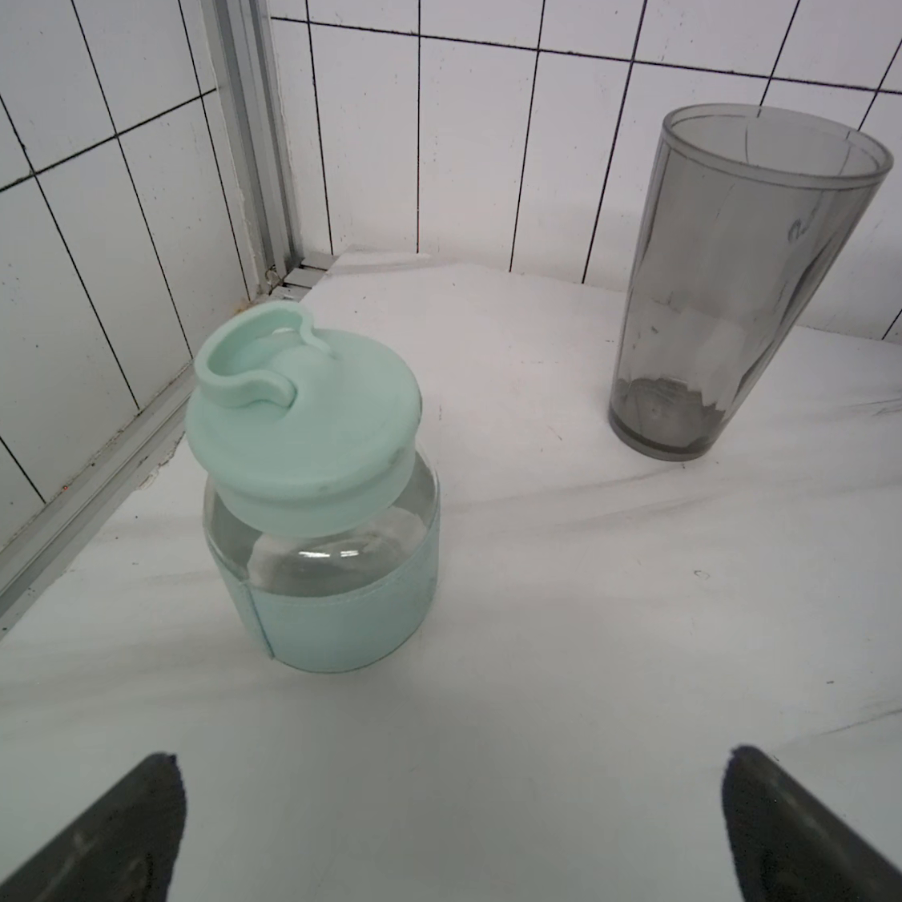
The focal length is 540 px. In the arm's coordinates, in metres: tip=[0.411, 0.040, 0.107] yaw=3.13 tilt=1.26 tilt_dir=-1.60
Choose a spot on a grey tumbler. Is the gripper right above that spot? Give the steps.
Grey tumbler: at (763, 184)
Where the gripper would land: (419, 884)
Gap right in the picture ≈ 0.106 m
Gap up in the picture ≈ 0.159 m
Picture right, in the arm's axes = (cos(yaw), sin(yaw)) = (cos(3.13), sin(3.13)) = (-1.000, 0.012)
Picture up, in the arm's axes = (-sin(yaw), cos(yaw)) = (-0.012, -1.000)
Move = gap right * picture right + gap up * picture up = 0.106 * (-1.000, 0.012) + 0.159 * (-0.012, -1.000) = (-0.108, -0.158) m
Target = tip + move = (0.411, 0.040) + (-0.108, -0.158) = (0.303, -0.118) m
Distance to move = sqrt((-0.108)^2 + (-0.158)^2) = 0.191 m
Lined up (within 0.02 m)? 0.191 >= 0.02, so no
